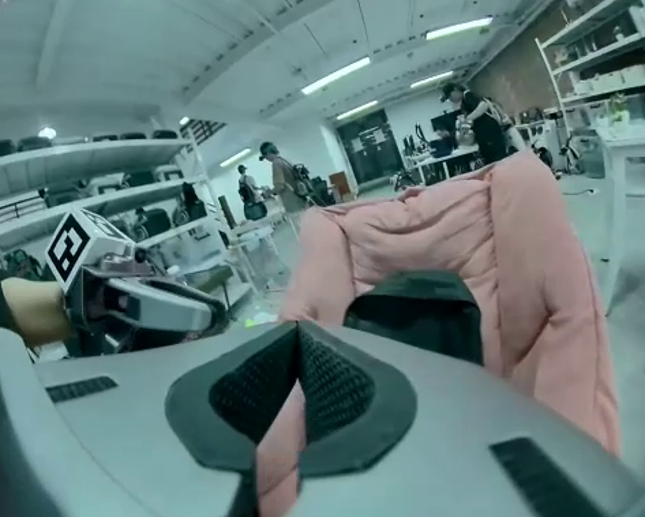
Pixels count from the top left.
For this image, determine the depth of the spot at pixel x=310, y=139.
[1] 4.37 m [2] 7.34 m [3] 2.60 m [4] 1.55 m
-> 1
For this image, determine the depth of the spot at pixel x=183, y=63.
[1] 0.75 m [2] 1.43 m
-> 2
For this image, determine the depth of the spot at pixel x=302, y=251.
[1] 0.60 m [2] 0.38 m
-> 1
For this image, determine the depth of the spot at pixel x=139, y=250.
[1] 0.12 m [2] 0.19 m [3] 0.42 m [4] 0.28 m
-> 2
For this image, determine the depth of the spot at pixel x=401, y=81.
[1] 6.52 m [2] 10.73 m [3] 17.65 m [4] 3.96 m
-> 4
For this image, determine the depth of the spot at pixel x=142, y=149.
[1] 0.61 m [2] 1.29 m
-> 2
